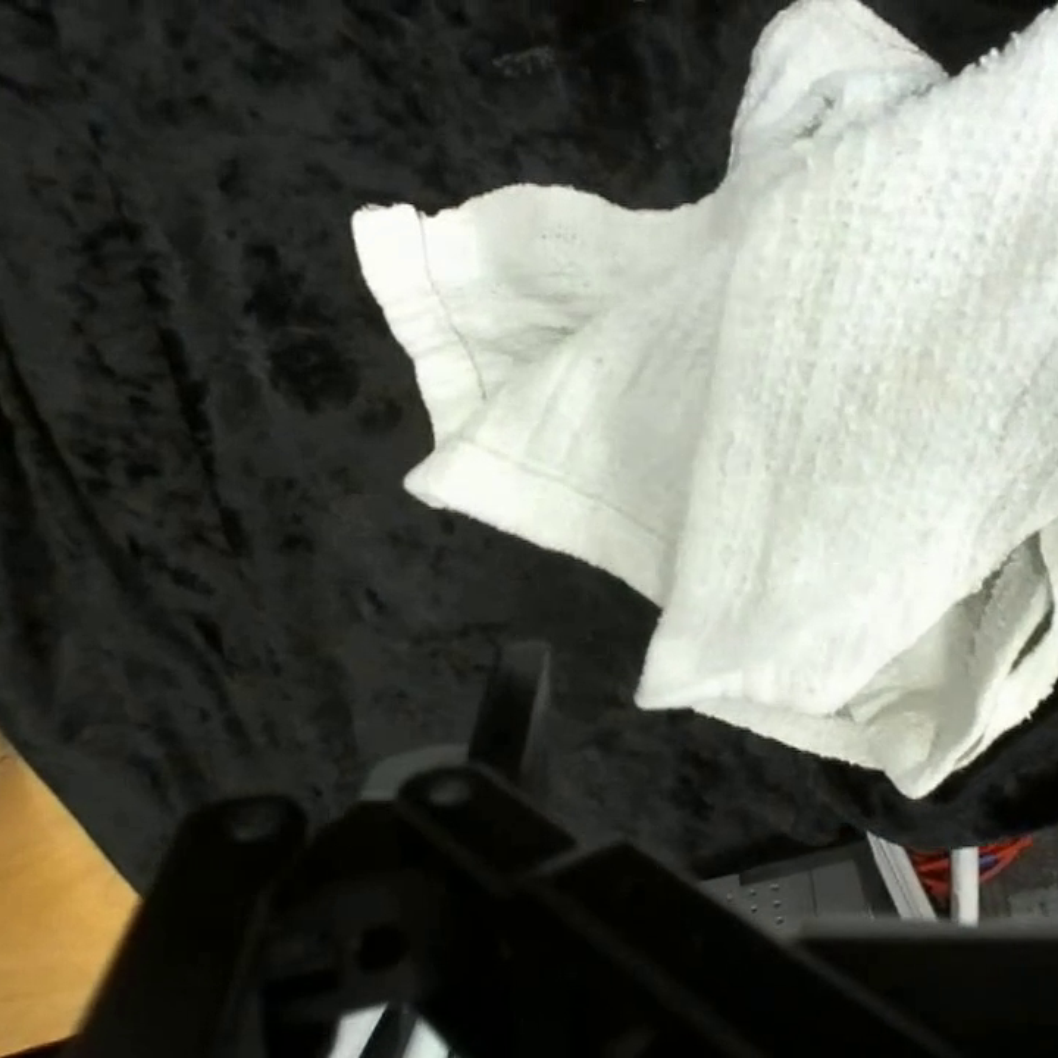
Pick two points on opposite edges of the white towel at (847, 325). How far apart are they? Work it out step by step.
Physical size ~ 15.7 cm
Opposite edges: (742, 105), (1032, 709)
Size in the image = sqrt((1032 - 742)**2 + (709 - 105)**2) = 670 px
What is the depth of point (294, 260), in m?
0.265
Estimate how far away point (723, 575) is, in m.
0.230
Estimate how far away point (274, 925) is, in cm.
9.5
